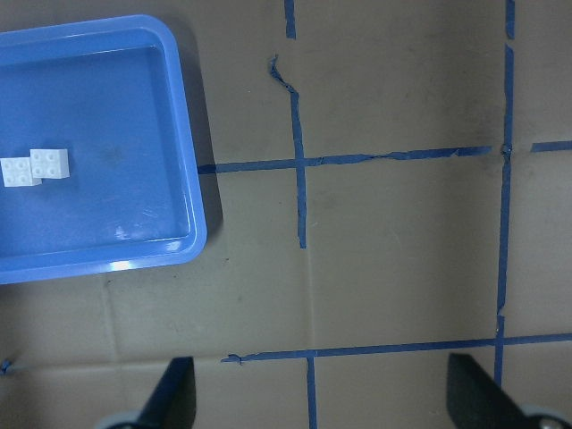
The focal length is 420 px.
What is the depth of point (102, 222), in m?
0.489
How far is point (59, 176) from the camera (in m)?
0.459
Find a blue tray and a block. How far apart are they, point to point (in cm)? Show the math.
Blue tray: pixel (92, 88), depth ≈ 45.9 cm
Block: pixel (48, 161), depth ≈ 45.5 cm
Gap in the image plane ≈ 9.3 cm
Depth gap = 45.9 − 45.5 = 0.4 cm
Straight-line distance = √(gap in the image plane² + depth gap²) = √(9.3² + 0.4²) = 9.3 cm
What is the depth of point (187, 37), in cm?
44.8
